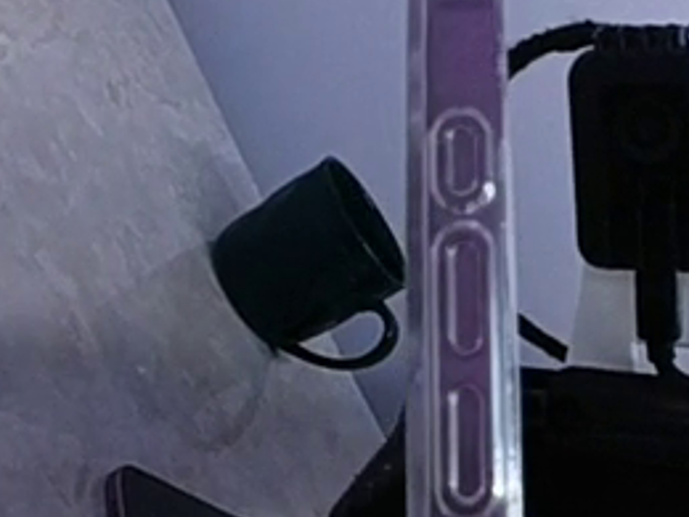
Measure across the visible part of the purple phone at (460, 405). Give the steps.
True size ≈ 1.0 cm
Edge pixels: (409, 405), (518, 405)
Size in pixels = 518 − 409 = 109 px
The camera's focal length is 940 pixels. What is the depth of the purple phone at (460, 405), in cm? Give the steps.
Distance = focal length × true size ÷ size in pixels = 940 × 1.0 ÷ 109 = 8.6 cm
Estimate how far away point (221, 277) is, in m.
0.526
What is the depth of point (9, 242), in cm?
34.1
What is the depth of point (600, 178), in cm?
20.0
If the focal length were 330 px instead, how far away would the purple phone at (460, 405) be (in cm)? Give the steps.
Distance = focal length × true size ÷ size in pixels = 330 × 1.0 ÷ 109 = 3.0 cm
